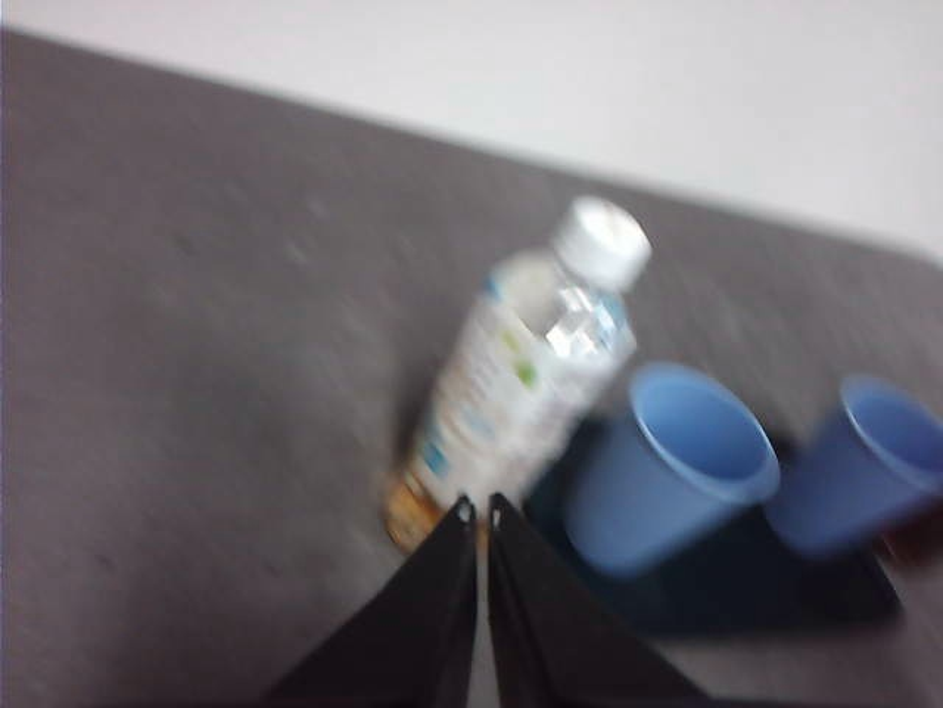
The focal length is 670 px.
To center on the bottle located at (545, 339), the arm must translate right.
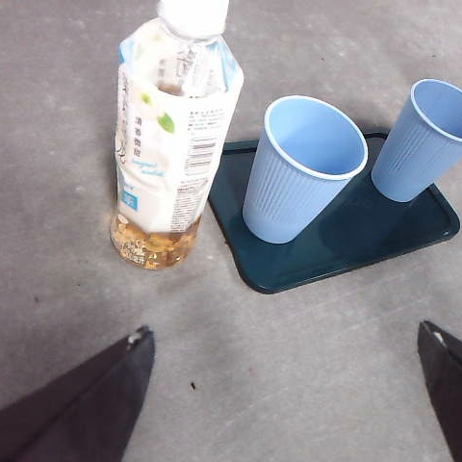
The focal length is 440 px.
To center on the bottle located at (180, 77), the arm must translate left.
